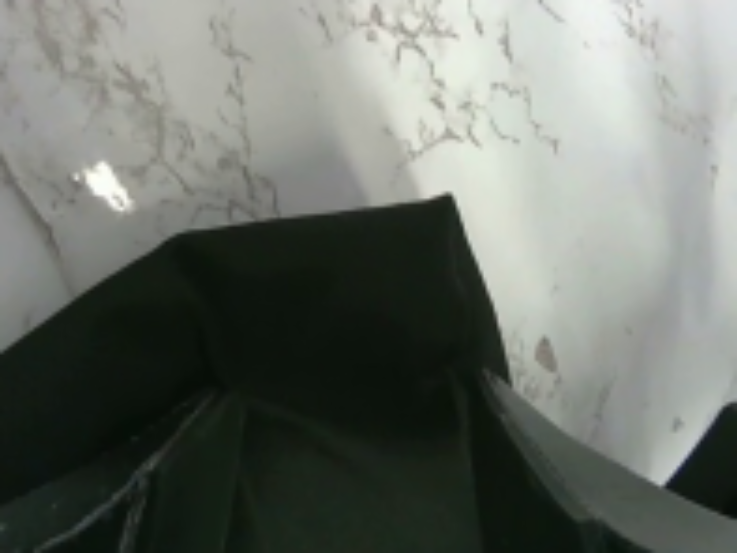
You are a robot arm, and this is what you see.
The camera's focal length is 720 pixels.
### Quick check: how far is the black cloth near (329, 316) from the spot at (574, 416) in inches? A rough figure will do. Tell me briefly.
Approximately 5 inches.

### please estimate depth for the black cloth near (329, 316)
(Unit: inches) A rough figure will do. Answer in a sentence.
I'd estimate 6 inches.

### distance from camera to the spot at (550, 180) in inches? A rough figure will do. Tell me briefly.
Close to 8 inches.

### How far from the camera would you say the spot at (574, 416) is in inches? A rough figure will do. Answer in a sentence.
The depth is 9 inches.

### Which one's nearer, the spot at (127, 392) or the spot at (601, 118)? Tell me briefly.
The spot at (127, 392), I think.

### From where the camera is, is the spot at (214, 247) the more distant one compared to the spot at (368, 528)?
No

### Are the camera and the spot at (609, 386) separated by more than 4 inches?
Yes

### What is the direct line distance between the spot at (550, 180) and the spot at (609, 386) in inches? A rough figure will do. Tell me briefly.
About 3 inches apart.

